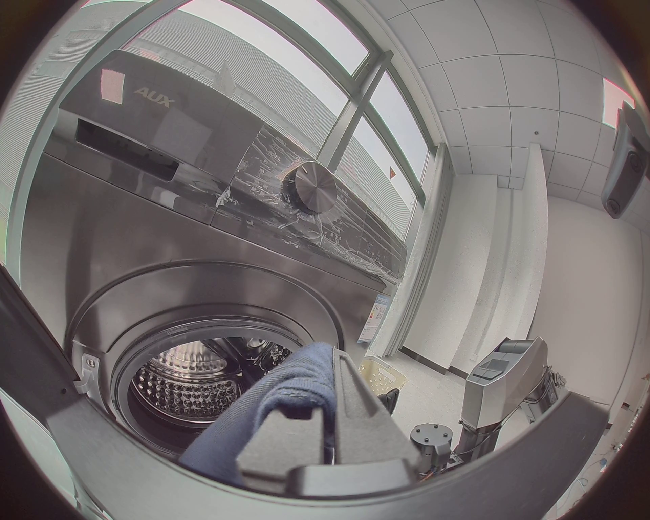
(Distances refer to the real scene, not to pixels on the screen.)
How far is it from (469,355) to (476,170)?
2627 mm

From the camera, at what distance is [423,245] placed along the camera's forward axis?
1.80 metres

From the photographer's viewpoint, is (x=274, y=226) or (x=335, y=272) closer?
(x=274, y=226)

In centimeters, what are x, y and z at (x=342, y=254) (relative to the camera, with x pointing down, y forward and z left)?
(-0.6, 24.1, -2.5)

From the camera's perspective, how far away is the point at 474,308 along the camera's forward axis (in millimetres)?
1763

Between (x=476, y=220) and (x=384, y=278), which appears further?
(x=476, y=220)

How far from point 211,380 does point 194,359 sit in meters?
0.10

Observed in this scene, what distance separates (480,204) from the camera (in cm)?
191.0

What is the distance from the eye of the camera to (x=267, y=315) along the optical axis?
208mm

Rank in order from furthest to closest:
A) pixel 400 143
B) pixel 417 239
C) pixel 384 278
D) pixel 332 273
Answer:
1. pixel 417 239
2. pixel 400 143
3. pixel 384 278
4. pixel 332 273

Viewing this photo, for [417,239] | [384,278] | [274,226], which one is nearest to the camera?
[274,226]

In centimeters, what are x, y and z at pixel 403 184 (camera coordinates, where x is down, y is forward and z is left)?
(-79.9, 171.3, -84.3)

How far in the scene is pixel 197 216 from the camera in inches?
5.10

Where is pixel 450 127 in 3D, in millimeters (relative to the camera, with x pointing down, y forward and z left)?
(-1635, 1562, -1564)

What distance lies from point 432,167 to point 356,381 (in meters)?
2.68

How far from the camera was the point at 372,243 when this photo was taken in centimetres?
28.3

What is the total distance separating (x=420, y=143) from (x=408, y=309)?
6.809 ft

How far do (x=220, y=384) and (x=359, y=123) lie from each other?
67.72 inches

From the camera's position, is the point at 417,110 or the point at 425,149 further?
the point at 425,149

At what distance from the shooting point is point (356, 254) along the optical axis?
254 millimetres

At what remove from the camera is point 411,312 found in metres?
1.97

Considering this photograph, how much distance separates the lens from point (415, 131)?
5.545 feet

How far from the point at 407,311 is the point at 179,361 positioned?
206.9 centimetres
